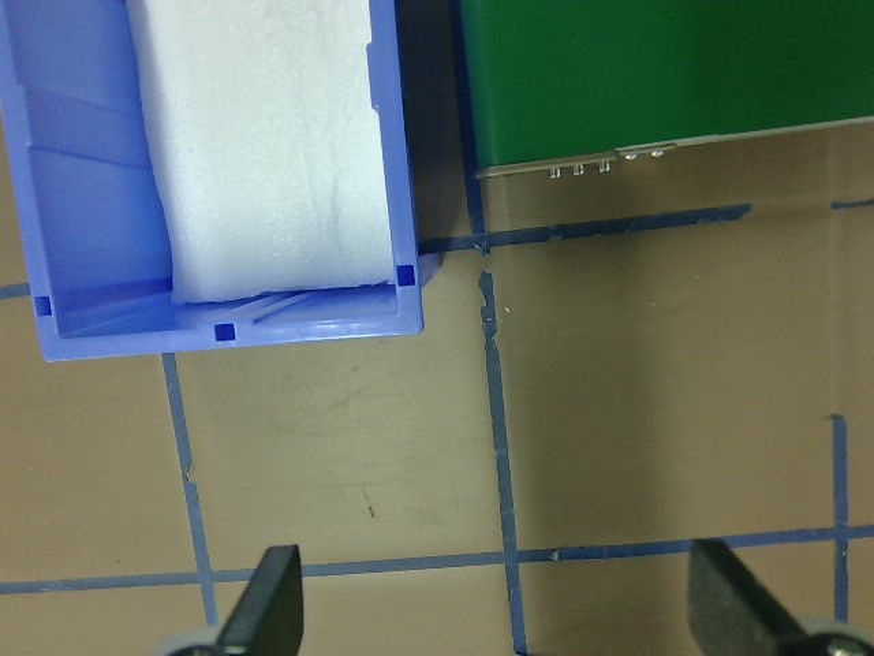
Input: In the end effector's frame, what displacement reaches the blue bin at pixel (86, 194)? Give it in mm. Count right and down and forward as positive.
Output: (-214, -111, 210)
